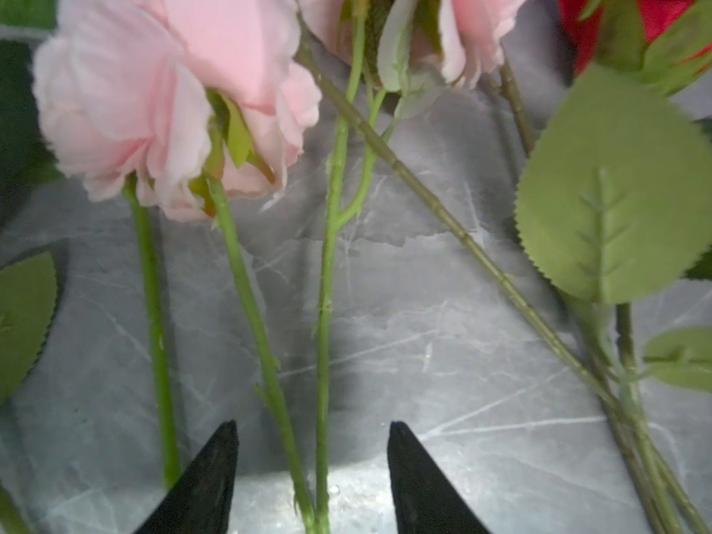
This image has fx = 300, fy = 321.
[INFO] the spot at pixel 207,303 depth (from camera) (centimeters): 11
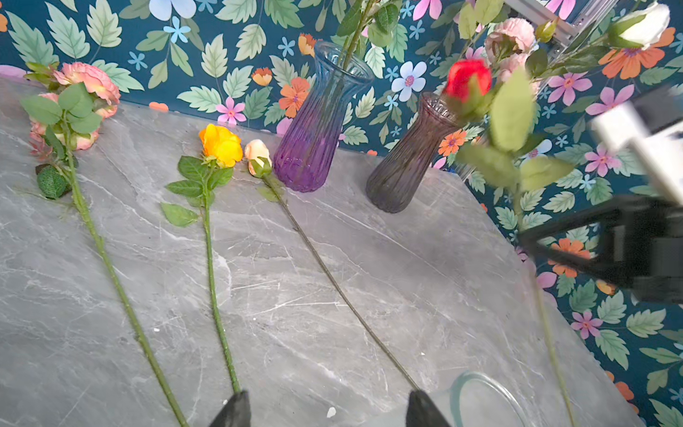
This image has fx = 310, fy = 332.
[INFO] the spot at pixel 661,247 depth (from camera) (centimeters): 23
